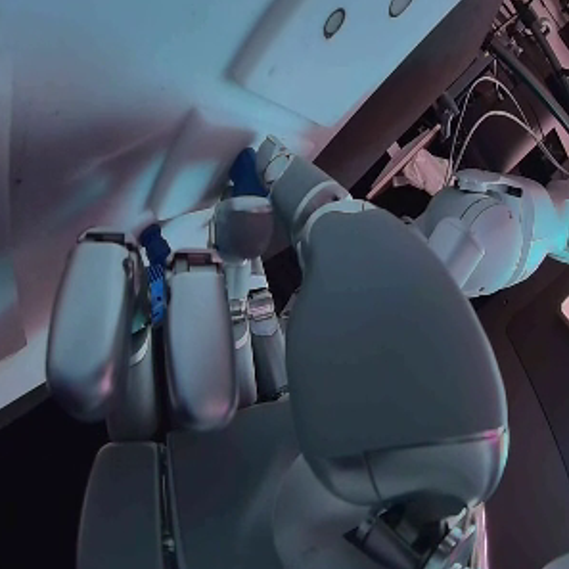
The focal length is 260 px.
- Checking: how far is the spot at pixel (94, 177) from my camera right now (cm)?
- 7.5 cm
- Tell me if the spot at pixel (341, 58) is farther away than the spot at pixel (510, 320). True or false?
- false
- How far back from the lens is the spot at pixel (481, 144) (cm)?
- 108.6 cm
